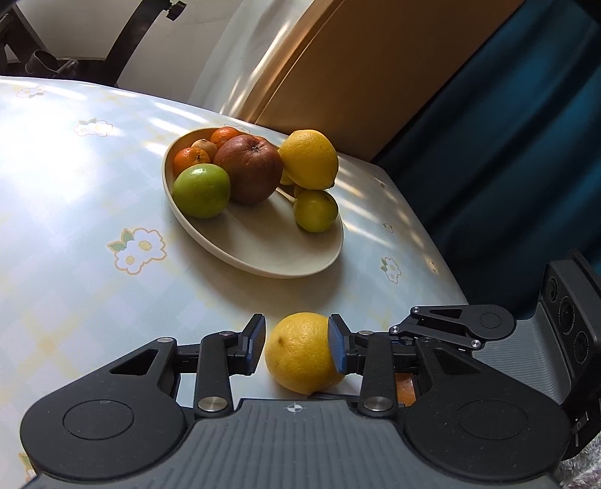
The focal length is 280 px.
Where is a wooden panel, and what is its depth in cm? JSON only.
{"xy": [357, 75], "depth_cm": 41.6}
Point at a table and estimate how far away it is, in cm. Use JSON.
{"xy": [75, 225], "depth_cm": 16.3}
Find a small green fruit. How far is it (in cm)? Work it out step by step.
Location: (315, 210)
Edge pixels: (293, 211), (338, 211)
Apparent size = 338 − 293 = 45 px
Actual size ≈ 4.8 cm
Distance = focal length × actual size / apparent size = 280 × 4.8 / 45 = 29.9 cm
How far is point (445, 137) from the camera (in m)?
0.55
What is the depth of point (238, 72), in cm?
54.9
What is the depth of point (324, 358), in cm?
15.1
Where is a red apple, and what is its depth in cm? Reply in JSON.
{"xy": [249, 169], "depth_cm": 23.6}
